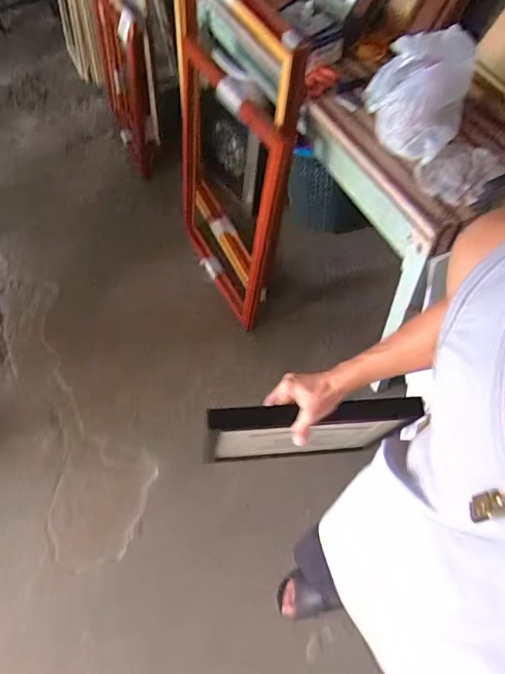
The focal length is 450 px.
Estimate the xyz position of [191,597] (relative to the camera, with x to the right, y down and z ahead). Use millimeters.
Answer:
(-177, 758, 1327)

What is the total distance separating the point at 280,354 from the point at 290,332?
0.319ft

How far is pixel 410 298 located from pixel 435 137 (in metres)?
0.339

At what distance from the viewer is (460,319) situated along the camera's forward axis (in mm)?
294

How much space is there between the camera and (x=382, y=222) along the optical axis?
3.539 feet

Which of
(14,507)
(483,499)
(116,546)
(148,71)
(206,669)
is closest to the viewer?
(483,499)

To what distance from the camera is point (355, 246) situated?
1.797m

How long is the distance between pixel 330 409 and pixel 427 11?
0.996 metres

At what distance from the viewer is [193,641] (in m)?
1.268

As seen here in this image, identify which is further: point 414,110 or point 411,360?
point 414,110

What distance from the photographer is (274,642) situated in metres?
1.259

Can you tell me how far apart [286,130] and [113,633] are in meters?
1.443

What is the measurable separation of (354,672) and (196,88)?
176.3cm

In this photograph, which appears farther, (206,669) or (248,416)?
(206,669)

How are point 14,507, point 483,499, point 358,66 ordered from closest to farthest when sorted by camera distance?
point 483,499, point 358,66, point 14,507

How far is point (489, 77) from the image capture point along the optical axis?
0.871m

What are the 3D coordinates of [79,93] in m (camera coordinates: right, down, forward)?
(-0.941, -1.325, 2.481)

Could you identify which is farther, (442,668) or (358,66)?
(358,66)

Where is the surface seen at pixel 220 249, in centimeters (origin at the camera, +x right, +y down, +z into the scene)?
(-12.3, -33.7, 174.7)

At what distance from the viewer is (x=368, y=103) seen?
0.955 m

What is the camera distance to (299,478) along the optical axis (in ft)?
4.642

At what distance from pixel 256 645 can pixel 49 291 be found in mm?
1640

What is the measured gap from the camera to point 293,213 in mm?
1645
